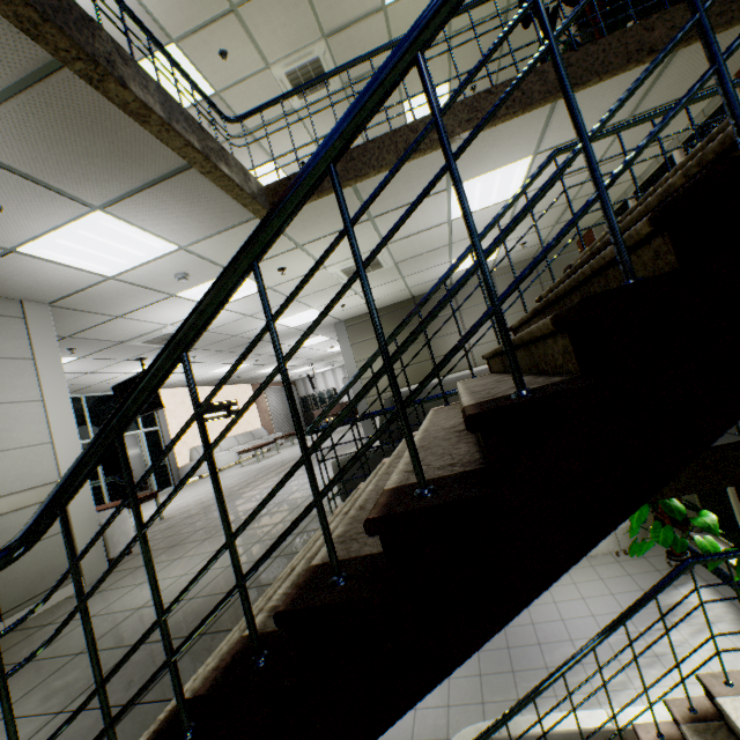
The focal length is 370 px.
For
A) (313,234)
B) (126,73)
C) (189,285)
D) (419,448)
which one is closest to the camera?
(419,448)

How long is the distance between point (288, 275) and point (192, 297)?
4.80 ft

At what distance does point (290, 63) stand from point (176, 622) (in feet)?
25.1

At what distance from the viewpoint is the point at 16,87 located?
6.66 ft

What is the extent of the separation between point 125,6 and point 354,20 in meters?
4.31

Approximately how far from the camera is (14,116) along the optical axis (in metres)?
2.17

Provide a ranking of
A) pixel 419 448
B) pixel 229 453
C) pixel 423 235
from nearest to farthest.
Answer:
pixel 419 448 < pixel 423 235 < pixel 229 453

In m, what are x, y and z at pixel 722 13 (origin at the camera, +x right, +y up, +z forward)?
(2.78, 2.82, 2.92)

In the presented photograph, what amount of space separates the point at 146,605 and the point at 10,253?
11.0 ft

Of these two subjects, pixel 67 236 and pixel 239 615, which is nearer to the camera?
pixel 239 615

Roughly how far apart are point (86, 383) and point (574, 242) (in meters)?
12.0

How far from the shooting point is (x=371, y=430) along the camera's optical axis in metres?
9.73

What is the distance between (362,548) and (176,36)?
7231mm

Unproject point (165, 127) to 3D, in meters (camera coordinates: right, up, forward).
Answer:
(-1.34, 1.59, 2.43)

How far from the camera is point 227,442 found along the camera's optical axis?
14695 millimetres

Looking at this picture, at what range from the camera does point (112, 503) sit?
6.84m

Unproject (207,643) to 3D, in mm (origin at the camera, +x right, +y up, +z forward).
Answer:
(-966, -1625, 2199)

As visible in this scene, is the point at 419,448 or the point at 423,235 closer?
the point at 419,448

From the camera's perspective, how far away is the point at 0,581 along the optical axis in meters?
3.40

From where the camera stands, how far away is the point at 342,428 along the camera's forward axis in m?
17.7

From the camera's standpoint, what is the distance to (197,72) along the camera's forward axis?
584 centimetres

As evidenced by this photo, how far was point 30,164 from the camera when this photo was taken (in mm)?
2521
